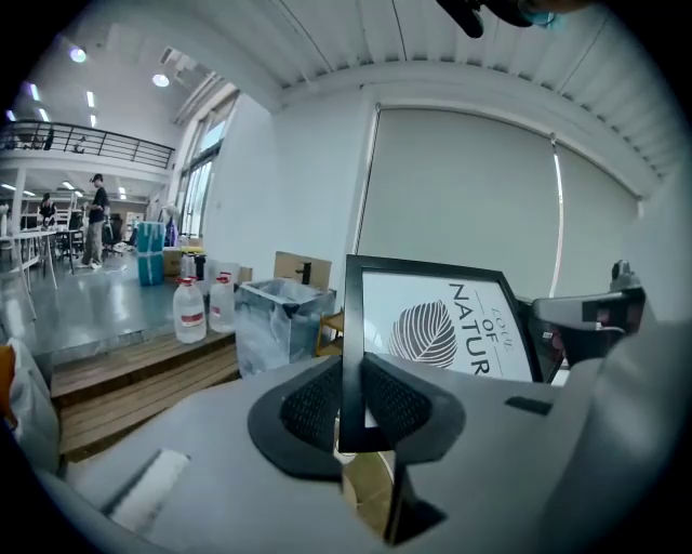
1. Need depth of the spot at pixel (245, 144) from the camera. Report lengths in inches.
60.7
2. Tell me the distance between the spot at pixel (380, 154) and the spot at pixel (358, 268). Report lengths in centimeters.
153.4
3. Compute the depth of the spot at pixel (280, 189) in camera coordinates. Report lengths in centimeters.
137.3
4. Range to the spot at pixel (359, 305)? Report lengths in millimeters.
126
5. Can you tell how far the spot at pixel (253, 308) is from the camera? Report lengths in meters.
0.862
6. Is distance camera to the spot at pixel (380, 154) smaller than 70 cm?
No
